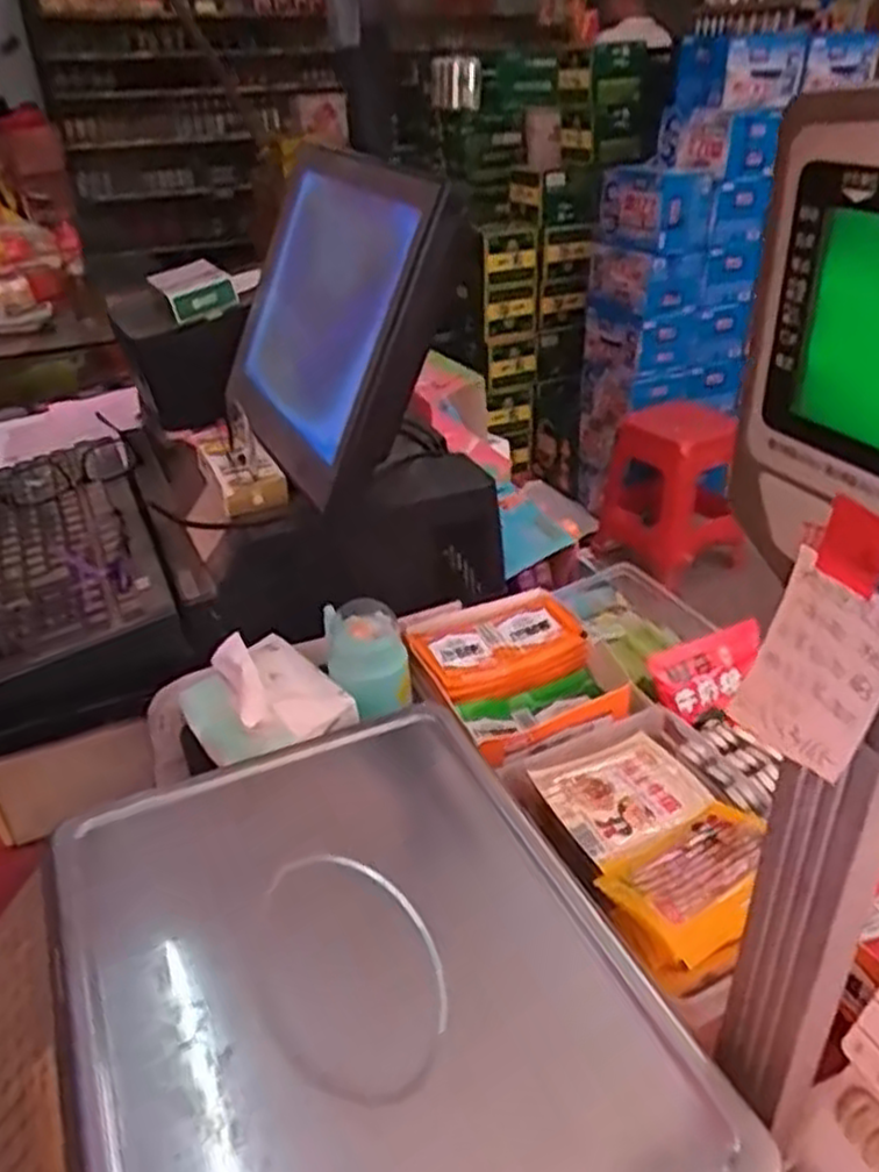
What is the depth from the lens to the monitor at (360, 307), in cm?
72.6
